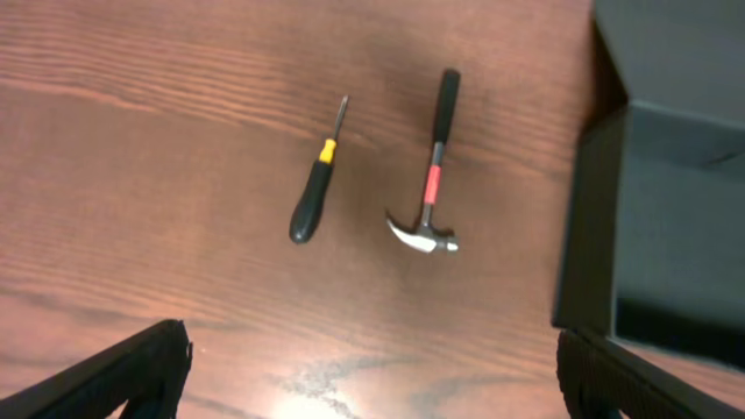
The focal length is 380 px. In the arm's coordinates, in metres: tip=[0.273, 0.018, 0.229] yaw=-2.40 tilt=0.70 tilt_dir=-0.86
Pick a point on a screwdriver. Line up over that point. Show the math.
Screwdriver: at (306, 215)
Where the gripper would land: (366, 314)
Error right in the image ≈ -0.054 m
Error up in the image ≈ 0.083 m
Image right, in the arm's axes = (cos(yaw), sin(yaw)) = (cos(-2.40), sin(-2.40)) = (-0.737, -0.675)
Image up, in the arm's axes = (-sin(yaw), cos(yaw)) = (0.675, -0.737)
Move = error right · image right + error up · image up = -0.054 · (-0.737, -0.675) + 0.083 · (0.675, -0.737) = (0.096, -0.025) m
New position = tip + move = (0.273, 0.018) + (0.096, -0.025) = (0.369, -0.007) m
Distance to move = √(0.096² + (-0.025)²) = 0.099 m
Lined up to begin with (within 0.02 m)? 0.099 ≥ 0.02, so no
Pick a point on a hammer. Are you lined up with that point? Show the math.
Hammer: at (427, 239)
Where the gripper would land: (366, 314)
Error right in the image ≈ 0.052 m
Error up in the image ≈ 0.065 m
Image right, in the arm's axes = (cos(yaw), sin(yaw)) = (cos(-2.40), sin(-2.40)) = (-0.737, -0.675)
Image up, in the arm's axes = (-sin(yaw), cos(yaw)) = (0.675, -0.737)
Move = error right · image right + error up · image up = 0.052 · (-0.737, -0.675) + 0.065 · (0.675, -0.737) = (0.006, -0.083) m
New position = tip + move = (0.273, 0.018) + (0.006, -0.083) = (0.279, -0.065) m
Distance to move = √(0.006² + (-0.083)²) = 0.083 m
Lined up (within 0.02 m)? 0.083 ≥ 0.02, so no
